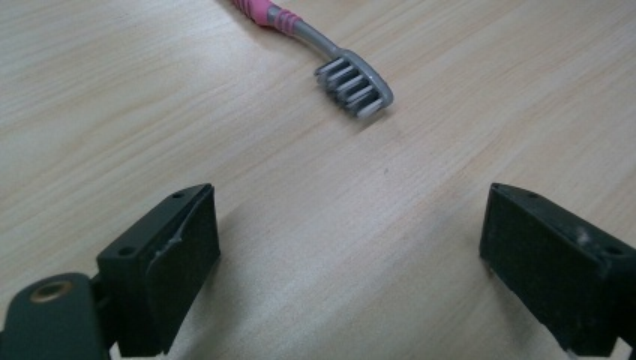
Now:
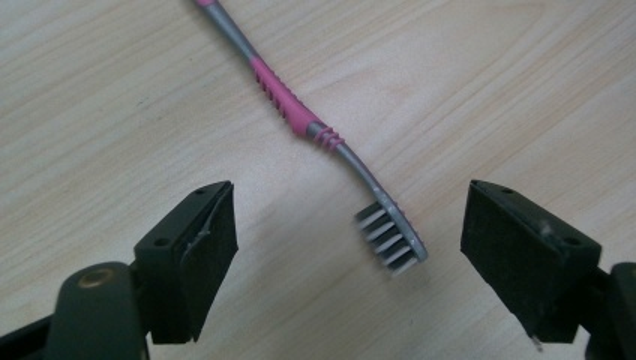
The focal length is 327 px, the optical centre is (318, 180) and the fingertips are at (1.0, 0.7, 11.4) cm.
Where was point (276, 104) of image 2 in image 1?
[242, 5]
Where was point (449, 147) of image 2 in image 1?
[405, 33]
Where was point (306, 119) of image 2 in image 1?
[265, 5]
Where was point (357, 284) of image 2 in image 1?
[322, 139]
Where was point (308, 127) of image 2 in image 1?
[268, 13]
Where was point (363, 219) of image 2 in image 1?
[321, 68]
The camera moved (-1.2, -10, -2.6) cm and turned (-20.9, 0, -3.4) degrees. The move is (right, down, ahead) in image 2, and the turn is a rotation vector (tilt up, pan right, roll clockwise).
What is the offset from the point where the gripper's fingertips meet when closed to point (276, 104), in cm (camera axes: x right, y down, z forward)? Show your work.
Same point in image 1: (242, 5)
Lens distortion: small
Without the rotation = (242, 5) rotated by (20.9, 0, 3.4) degrees = (234, -204)
Parallax in y = -204 - 104 = -308 px
Pixels from centre = -204 - 180 = -384 px
Depth = (focal length * move down - pixels from centre * move ahead) / parallax = (327 * (-10) - (-384) * (-2.6)) / (-308) = (-3270 - 998.4) / (-308) = -4268.4 / (-308) = 13.9 cm
Right of the camera = (x - centre x) * depth / focal length = (276 - 318) * 13.9 / 327 = -1.8 cm
Down from the camera = (y - centre y) * depth / focal length = (104 - 180) * 13.9 / 327 = -3.2 cm
Offset = (right, down, depth) - fingertips = (-1.8, -3.2, 13.9) - (1.0, 0.7, 11.4) = (-2.8, -3.9, 2.5) cm
Between the fingers? no
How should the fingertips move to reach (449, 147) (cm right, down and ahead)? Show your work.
Same point in image 1: (405, 33)
Lens distortion: small
Without the rotation = (405, 33) rotated by (20.9, 0, 3.4) degrees = (445, -140)
Parallax in y = -140 - 147 = -287 px
Pixels from centre = -140 - 180 = -320 px
Depth = (focal length * move down - pixels from centre * move ahead) / parallax = (327 * (-10) - (-320) * (-2.6)) / (-287) = (-3270 - 832) / (-287) = -4102 / (-287) = 14.3 cm
Right of the camera = (x - centre x) * depth / focal length = (449 - 318) * 14.3 / 327 = 5.7 cm
Down from the camera = (y - centre y) * depth / focal length = (147 - 180) * 14.3 / 327 = -1.4 cm
Offset = (right, down, depth) - fingertips = (5.7, -1.4, 14.3) - (1.0, 0.7, 11.4) = (4.7, -2.1, 2.9) cm
Between the fingers? no
